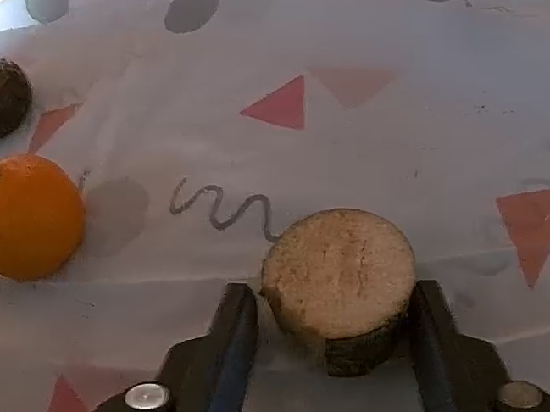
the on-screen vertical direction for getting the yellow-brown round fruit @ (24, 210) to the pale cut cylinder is down
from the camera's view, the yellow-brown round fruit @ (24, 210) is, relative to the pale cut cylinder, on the left.
